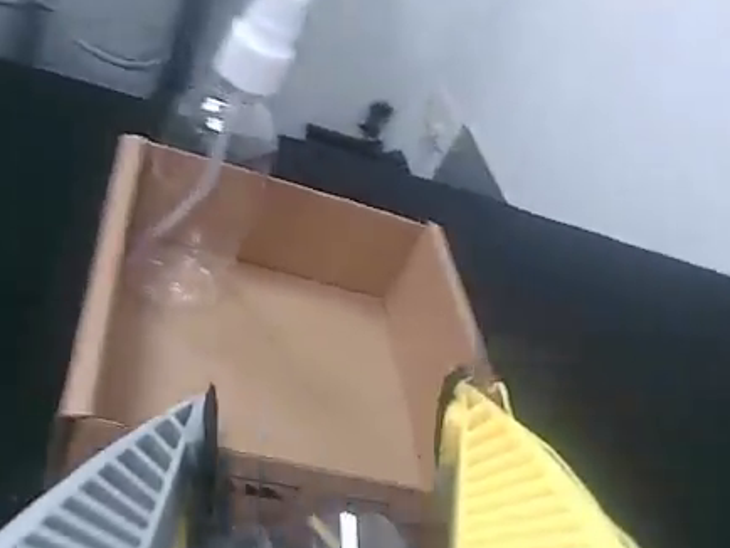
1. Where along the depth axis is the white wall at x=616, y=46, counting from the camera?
Somewhere near 1.166 m.
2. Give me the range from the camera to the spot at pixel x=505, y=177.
I'd estimate 1.407 m.
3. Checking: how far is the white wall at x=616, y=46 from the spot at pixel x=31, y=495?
Looks like 1.115 m.
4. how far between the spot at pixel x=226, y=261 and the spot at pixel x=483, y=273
Looks like 0.181 m.
